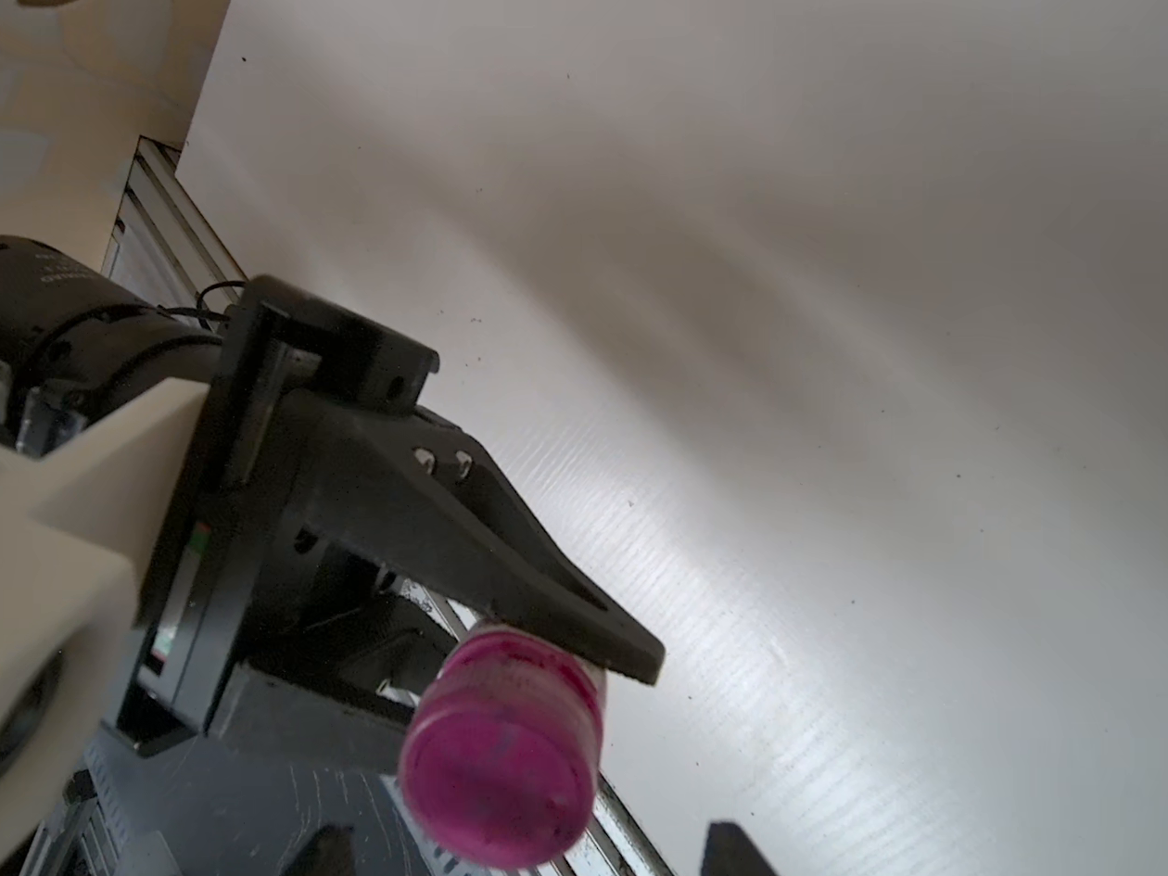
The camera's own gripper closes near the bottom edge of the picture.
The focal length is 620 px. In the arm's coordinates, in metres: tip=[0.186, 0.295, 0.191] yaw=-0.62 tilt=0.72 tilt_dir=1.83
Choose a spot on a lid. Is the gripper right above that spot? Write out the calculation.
Lid: at (500, 776)
Where the gripper would land: (548, 843)
Gap right in the image ≈ -0.008 m
Gap up in the image ≈ 0.011 m
Image right, in the arm's axes = (cos(yaw), sin(yaw)) = (cos(-0.62), sin(-0.62)) = (0.814, -0.581)
Image up, in the arm's axes = (-sin(yaw), cos(yaw)) = (0.581, 0.814)
Move = gap right × image right + gap up × image up = -0.008 × (0.814, -0.581) + 0.011 × (0.581, 0.814) = (0.000, 0.014) m
Goal = tip + move = (0.186, 0.295) + (0.000, 0.014) = (0.186, 0.309) m
Distance to move = √(0.000² + 0.014²) = 0.014 m
Lined up (within 0.02 m)? 0.014 < 0.02, so yes
